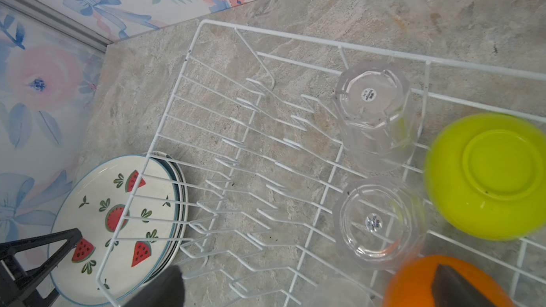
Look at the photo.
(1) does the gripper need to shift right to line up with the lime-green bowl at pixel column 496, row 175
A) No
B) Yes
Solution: B) Yes
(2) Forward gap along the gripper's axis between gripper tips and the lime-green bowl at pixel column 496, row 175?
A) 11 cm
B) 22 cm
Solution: A) 11 cm
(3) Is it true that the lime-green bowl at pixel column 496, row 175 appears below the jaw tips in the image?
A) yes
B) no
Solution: B) no
